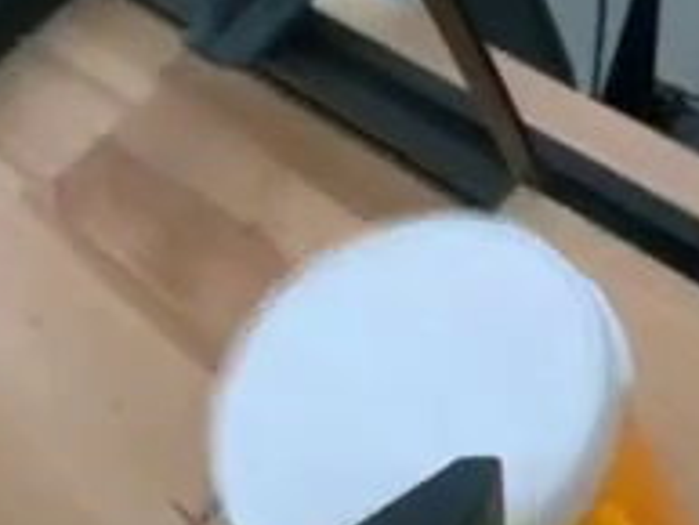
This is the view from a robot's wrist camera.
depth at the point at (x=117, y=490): 0.29 m
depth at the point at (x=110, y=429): 0.30 m
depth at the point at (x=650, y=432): 0.18 m
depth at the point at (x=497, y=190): 0.27 m
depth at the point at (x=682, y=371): 0.19 m
